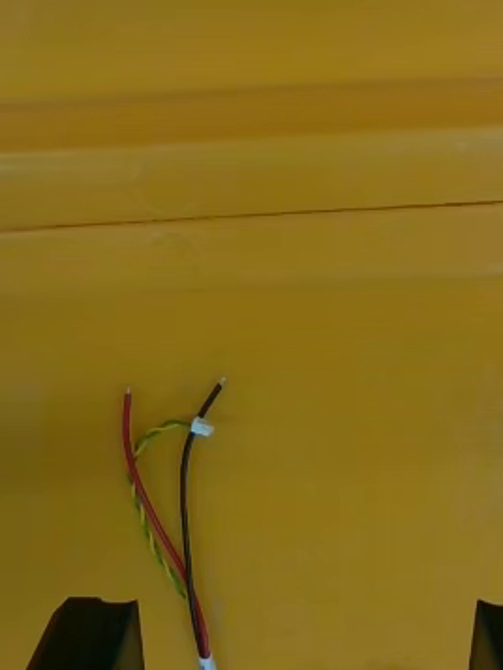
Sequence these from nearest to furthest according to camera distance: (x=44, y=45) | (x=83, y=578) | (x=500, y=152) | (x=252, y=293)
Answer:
(x=500, y=152)
(x=44, y=45)
(x=252, y=293)
(x=83, y=578)

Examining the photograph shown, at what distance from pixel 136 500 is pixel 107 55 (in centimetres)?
13.7

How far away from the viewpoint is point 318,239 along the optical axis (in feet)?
0.475

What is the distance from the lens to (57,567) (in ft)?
0.849

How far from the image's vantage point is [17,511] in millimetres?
251

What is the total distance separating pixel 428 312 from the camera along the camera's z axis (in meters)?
0.218

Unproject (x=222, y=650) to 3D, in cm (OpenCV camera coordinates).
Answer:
(-1.0, 10.9, 26.9)

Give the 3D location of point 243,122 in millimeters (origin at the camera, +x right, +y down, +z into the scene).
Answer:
(-2, -47, 162)

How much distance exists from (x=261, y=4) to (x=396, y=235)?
8.3 centimetres

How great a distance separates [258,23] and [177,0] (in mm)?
22

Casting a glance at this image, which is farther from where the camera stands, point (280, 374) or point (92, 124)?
point (280, 374)

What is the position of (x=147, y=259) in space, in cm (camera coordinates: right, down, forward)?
(-2.0, -1.5, 14.8)

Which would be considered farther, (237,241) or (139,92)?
(139,92)

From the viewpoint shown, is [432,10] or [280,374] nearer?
[432,10]

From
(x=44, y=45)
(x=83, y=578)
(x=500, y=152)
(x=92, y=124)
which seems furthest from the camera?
(x=83, y=578)

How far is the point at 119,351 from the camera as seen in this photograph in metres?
0.227

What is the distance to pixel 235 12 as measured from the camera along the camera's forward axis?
18.7 centimetres

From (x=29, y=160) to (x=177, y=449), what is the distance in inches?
4.74

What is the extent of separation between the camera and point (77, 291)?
15.2cm

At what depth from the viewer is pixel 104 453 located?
24.1 centimetres

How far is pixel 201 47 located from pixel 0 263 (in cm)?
8.2

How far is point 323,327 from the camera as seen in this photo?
0.221 m

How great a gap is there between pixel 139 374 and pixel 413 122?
0.393 ft
